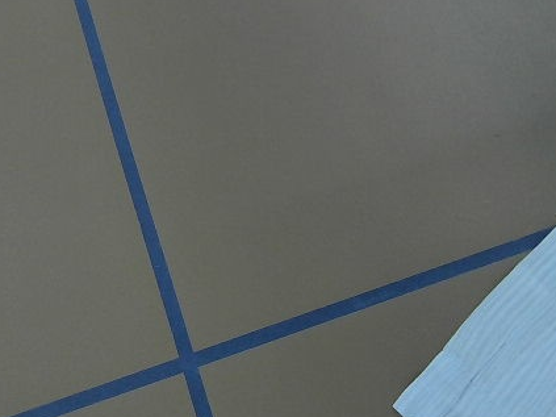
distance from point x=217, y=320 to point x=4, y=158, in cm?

About 20.0 centimetres.

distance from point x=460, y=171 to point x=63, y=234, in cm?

About 28.4 centimetres.

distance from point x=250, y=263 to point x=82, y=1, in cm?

About 25.6 centimetres.

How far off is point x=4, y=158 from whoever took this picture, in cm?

I'd estimate 44.6 centimetres.

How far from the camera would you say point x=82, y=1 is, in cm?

49.1 centimetres, roughly.

